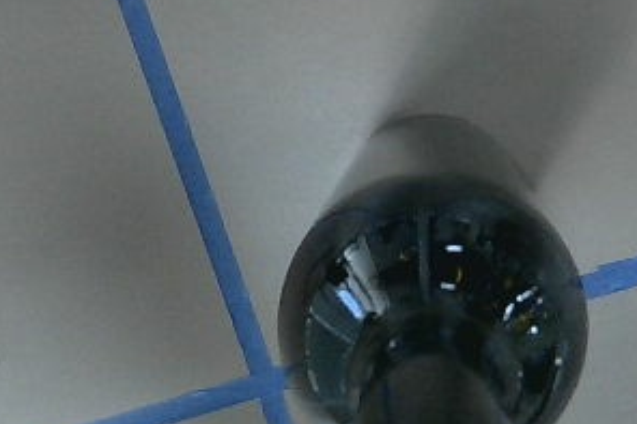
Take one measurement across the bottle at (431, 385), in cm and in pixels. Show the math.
Real size ≈ 6.3 cm
Edge pixels: (319, 413), (585, 348)
Apparent size = √((585 − 319)² + (413 − 348)²) = 274 px
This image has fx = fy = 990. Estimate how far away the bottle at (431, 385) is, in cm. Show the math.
Distance from the camera = focal length × real size / apparent size = 990 × 6.3 / 274 = 22.8 cm
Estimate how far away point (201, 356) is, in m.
0.392
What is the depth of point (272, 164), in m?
0.380
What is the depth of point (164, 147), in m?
0.381
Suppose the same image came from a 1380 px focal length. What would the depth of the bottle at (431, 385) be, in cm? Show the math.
Distance from the camera = focal length × real size / apparent size = 1380 × 6.3 / 274 = 31.7 cm
